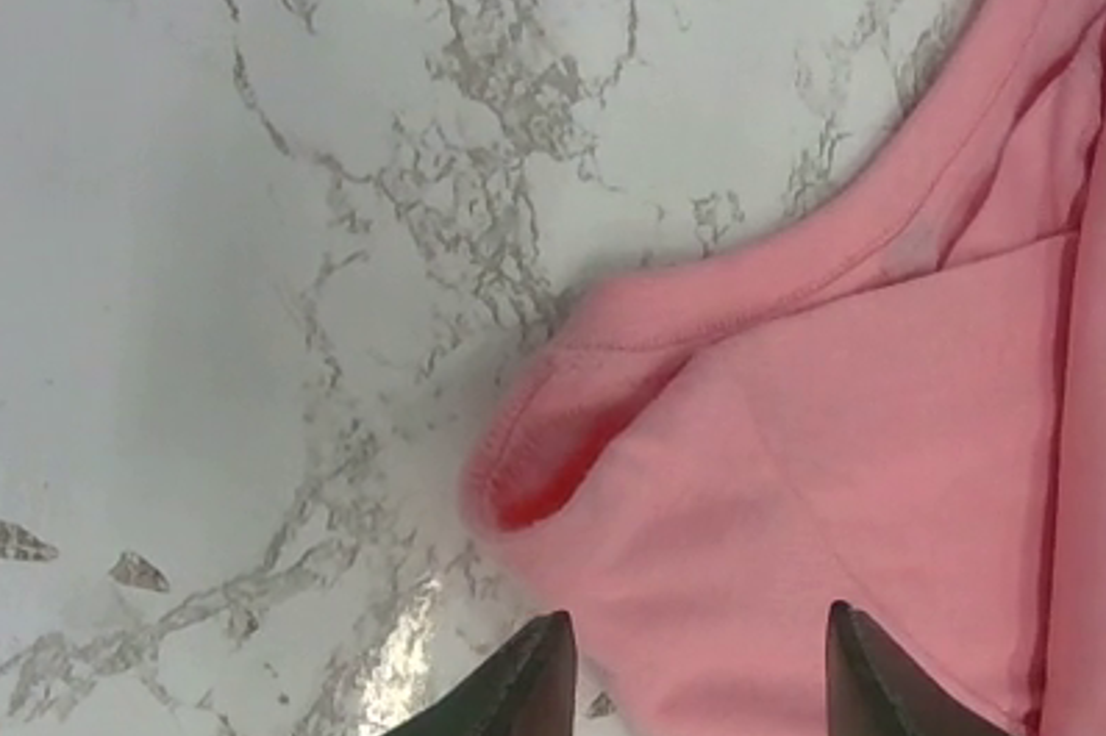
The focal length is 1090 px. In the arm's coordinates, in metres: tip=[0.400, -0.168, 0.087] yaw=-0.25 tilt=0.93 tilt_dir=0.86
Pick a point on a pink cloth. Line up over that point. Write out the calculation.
Pink cloth: at (1046, 401)
Where the gripper would land: (553, 591)
Error right in the picture ≈ 0.136 m
Error up in the picture ≈ 0.034 m
Picture right, in the arm's axes = (cos(yaw), sin(yaw)) = (cos(-0.25), sin(-0.25)) = (0.969, -0.247)
Picture up, in the arm's axes = (-sin(yaw), cos(yaw)) = (0.247, 0.969)
Move = error right × picture right + error up × picture up = 0.136 × (0.969, -0.247) + 0.034 × (0.247, 0.969) = (0.140, -0.001) m
Goal = tip + move = (0.400, -0.168) + (0.140, -0.001) = (0.540, -0.169) m
Distance to move = √(0.140² + (-0.001)²) = 0.140 m
Already lined up (within 0.02 m)? 0.140 ≥ 0.02, so no
